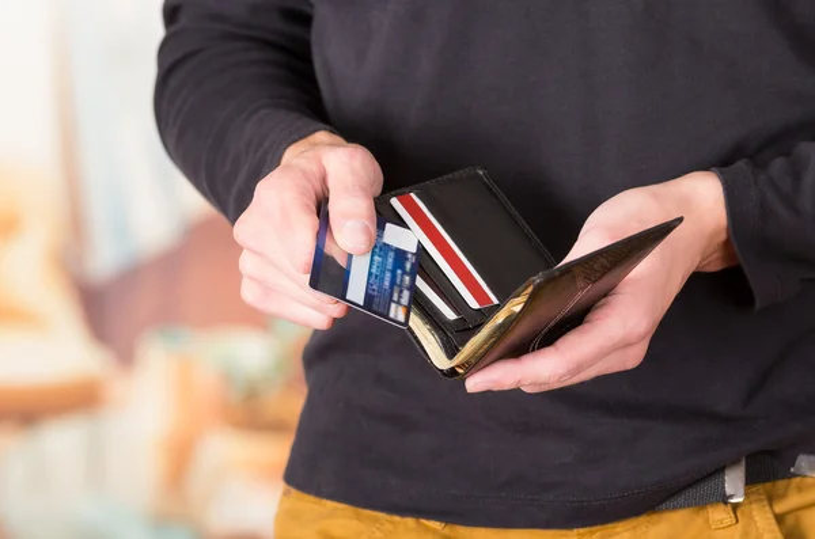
Distance of the spot at pixel (341, 73) relative to the white card with red stripe at (444, 251)? A rough figure will do.

9 inches

How far is the white card with red stripe at (444, 251) from me, looking through this camera? A rough figure will do.

42 inches

Estimate the true distance between the open wallet at (495, 274) and the blue credit card at (368, 270). A rough figure will do.

4 inches

